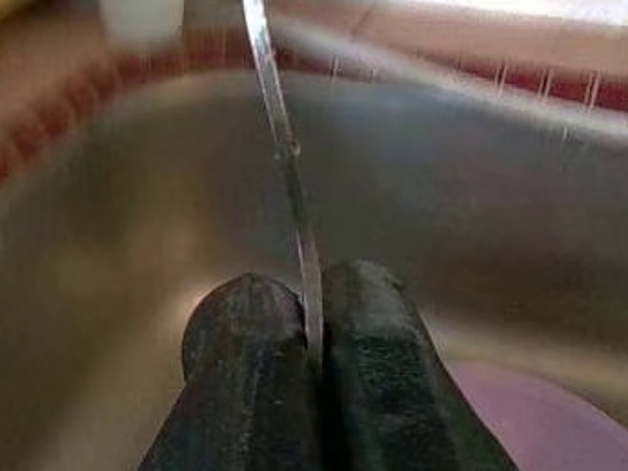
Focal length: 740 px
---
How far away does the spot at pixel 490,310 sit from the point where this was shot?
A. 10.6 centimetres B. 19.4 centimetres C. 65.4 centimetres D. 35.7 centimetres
D
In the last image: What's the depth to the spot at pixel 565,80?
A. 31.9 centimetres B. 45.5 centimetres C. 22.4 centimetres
A
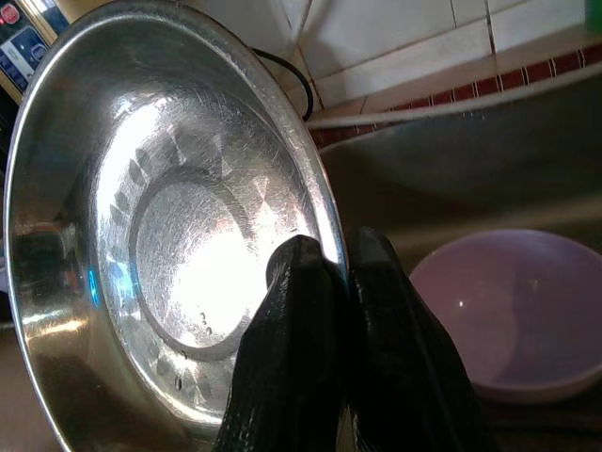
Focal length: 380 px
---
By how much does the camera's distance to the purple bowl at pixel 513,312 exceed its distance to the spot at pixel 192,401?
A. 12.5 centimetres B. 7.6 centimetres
A
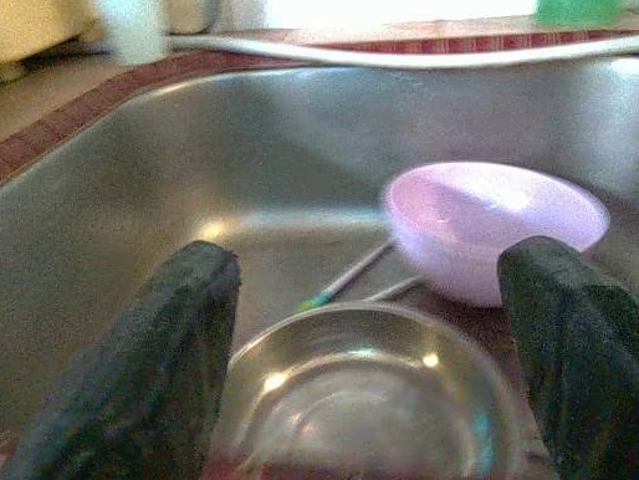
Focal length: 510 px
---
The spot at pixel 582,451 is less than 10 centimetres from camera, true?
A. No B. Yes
B
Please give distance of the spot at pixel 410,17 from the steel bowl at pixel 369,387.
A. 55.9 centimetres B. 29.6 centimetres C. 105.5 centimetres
B
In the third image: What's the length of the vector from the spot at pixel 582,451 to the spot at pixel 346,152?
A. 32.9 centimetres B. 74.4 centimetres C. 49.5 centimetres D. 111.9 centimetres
A
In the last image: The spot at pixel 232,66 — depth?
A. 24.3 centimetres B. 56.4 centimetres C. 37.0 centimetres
C
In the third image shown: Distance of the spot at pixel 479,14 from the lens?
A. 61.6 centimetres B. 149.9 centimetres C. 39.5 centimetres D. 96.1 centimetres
C
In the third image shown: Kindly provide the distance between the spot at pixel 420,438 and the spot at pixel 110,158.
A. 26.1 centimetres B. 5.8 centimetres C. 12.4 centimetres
A
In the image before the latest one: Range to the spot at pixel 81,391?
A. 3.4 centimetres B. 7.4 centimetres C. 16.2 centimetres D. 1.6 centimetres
C
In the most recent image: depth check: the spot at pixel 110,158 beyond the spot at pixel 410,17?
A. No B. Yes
A
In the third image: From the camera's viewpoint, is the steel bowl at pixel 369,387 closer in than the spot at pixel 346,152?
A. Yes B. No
A
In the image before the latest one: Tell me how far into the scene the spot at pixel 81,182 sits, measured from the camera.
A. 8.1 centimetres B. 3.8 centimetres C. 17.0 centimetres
C
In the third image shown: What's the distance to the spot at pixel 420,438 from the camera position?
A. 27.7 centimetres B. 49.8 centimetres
A
